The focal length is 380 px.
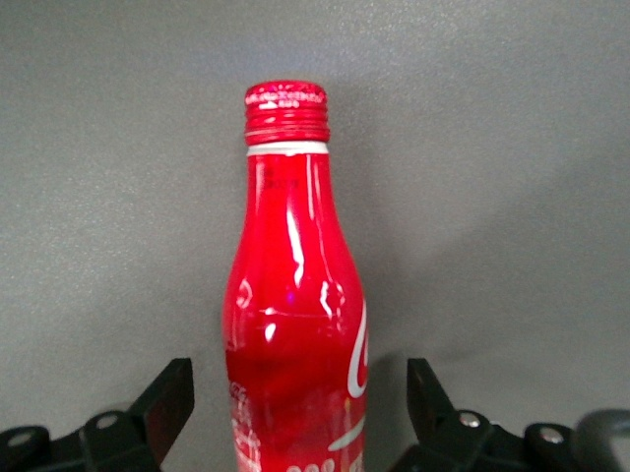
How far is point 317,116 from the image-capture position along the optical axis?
11.9 cm

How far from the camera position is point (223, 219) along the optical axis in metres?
0.157

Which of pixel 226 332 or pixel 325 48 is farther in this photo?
pixel 325 48

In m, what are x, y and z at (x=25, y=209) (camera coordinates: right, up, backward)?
(-0.123, 0.011, -0.156)

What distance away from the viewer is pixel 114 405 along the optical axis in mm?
171

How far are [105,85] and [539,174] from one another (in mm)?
177

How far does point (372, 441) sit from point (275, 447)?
7.3 cm

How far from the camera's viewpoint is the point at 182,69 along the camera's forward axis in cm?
14.7

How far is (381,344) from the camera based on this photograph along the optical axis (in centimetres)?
16.5

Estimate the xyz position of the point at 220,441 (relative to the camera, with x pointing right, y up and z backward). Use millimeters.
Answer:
(-46, -95, -174)

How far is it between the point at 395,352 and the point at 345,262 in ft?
0.214

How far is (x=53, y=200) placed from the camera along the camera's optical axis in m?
0.156

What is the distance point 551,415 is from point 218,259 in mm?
165

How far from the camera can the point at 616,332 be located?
0.537 ft

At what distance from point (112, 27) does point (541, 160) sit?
0.578ft

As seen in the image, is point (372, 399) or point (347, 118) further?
point (372, 399)

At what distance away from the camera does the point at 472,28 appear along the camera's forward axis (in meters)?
0.143

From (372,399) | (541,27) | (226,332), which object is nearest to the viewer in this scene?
(226,332)

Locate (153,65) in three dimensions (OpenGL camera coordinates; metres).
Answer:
(-0.065, 0.067, -0.146)

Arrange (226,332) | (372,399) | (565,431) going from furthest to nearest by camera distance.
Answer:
(372,399), (226,332), (565,431)

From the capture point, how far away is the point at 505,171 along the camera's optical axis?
15.2cm

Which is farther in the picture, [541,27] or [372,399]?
[372,399]

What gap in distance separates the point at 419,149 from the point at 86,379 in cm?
17.6
